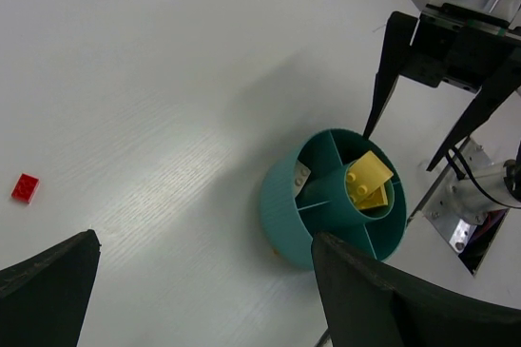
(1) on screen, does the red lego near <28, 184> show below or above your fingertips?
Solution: The red lego near <28, 184> appears above the fingertips in the image.
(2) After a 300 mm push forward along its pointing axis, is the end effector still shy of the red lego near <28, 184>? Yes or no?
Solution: no
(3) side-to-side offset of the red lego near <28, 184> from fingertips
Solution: For the red lego near <28, 184>: 17 cm to the left.
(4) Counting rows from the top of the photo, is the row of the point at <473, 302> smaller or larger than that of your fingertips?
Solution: The row number is larger for the point at <473, 302>.
